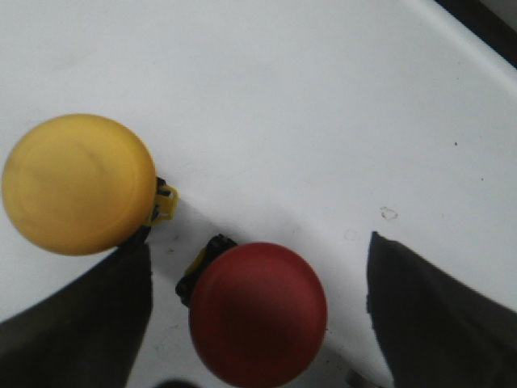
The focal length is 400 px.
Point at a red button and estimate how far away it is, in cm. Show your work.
Position in the image: (259, 314)
Endpoints: (209, 369), (296, 253)
Size in the image = √((296 - 209)² + (369 - 253)²) = 145 px
Actual size ≈ 3.9 cm
Depth = focal length · actual size / size in the image = 400 · 3.9 / 145 = 10.8 cm
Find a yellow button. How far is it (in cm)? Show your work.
Position in the image: (78, 184)
Endpoints: (47, 120), (115, 246)
Size in the image = √((115 - 47)² + (246 - 120)²) = 143 px
Actual size ≈ 3.9 cm
Depth = focal length · actual size / size in the image = 400 · 3.9 / 143 = 10.9 cm
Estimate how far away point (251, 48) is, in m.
0.20
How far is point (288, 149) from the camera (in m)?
0.20
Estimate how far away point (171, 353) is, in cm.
17.3
